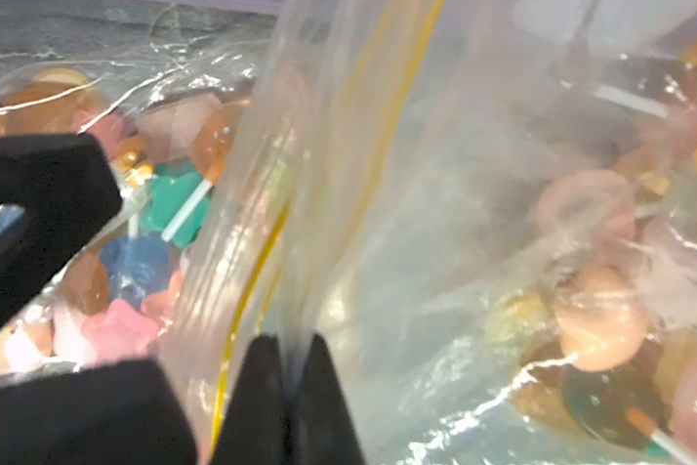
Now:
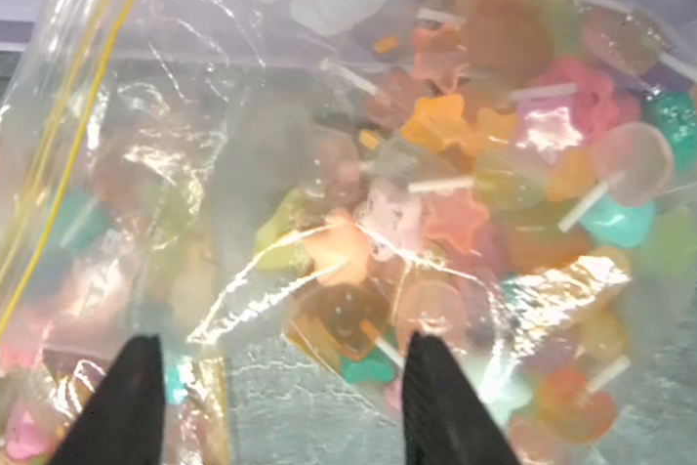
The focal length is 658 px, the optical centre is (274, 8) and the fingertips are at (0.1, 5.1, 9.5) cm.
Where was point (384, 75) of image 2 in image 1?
[682, 85]
